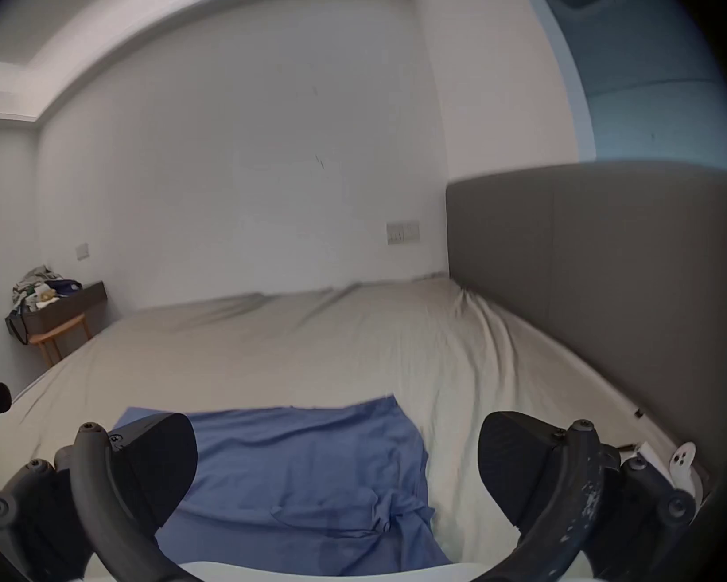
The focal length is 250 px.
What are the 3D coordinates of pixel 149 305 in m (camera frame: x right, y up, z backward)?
(-1.354, -0.092, -1.203)

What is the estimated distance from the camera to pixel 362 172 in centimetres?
118.1

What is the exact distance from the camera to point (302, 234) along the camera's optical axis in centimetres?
123.5

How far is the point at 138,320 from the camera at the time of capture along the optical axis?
40.19 inches

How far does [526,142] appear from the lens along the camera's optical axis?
64.4 centimetres

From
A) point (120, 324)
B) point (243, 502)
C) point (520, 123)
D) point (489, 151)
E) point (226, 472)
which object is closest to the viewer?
point (243, 502)

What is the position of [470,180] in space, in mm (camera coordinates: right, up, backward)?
(473, 475, -973)

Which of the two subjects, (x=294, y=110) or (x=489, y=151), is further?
(x=294, y=110)

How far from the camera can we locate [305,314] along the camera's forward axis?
100.1 cm

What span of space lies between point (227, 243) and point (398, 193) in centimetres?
93.7

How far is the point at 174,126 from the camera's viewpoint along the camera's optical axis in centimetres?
93.0

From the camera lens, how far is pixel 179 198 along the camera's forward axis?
3.500 feet

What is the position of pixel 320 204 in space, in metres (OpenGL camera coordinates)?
(-0.213, 0.435, -1.204)

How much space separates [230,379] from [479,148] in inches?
50.06

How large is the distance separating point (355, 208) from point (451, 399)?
1.010 m

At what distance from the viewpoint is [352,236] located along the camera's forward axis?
4.179ft

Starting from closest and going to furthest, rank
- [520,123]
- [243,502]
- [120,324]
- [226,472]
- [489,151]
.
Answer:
[243,502]
[226,472]
[520,123]
[489,151]
[120,324]

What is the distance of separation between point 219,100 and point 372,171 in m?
0.938

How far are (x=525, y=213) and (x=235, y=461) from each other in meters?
0.984

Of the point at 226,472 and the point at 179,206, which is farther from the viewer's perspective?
the point at 179,206

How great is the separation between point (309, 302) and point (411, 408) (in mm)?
772

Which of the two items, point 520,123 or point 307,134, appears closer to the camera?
point 520,123

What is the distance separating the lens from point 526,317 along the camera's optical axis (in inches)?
28.94
